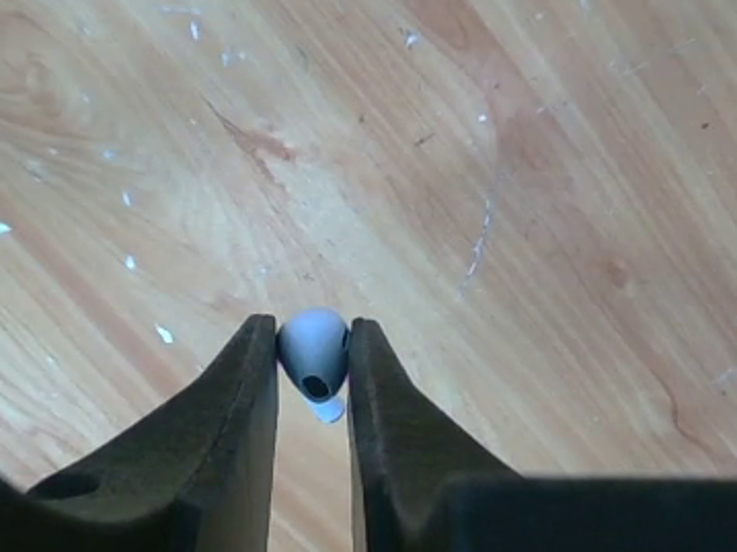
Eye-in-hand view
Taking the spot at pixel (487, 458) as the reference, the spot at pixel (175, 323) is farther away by seventeen centimetres.
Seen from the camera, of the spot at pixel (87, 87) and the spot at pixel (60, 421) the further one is the spot at pixel (60, 421).
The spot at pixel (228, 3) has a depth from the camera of twenty-one centimetres.
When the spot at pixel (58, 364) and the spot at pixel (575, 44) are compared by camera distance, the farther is the spot at pixel (58, 364).
